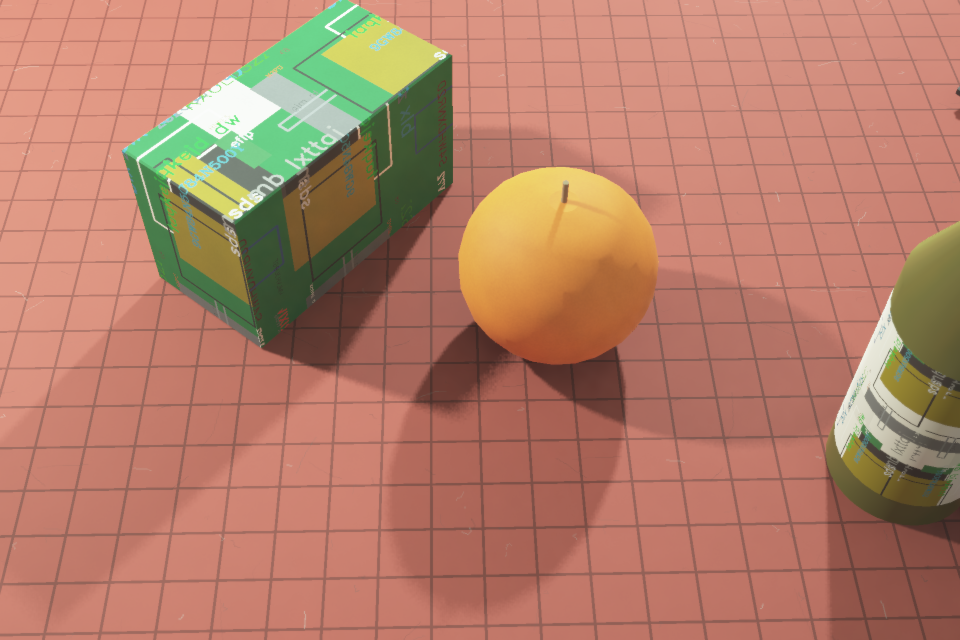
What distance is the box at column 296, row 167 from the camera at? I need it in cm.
46.9 centimeters
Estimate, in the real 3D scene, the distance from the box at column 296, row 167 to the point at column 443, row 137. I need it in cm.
9.8 centimeters
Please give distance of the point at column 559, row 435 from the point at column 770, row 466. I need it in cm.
8.6 centimeters
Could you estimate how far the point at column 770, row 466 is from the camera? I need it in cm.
47.8 centimeters
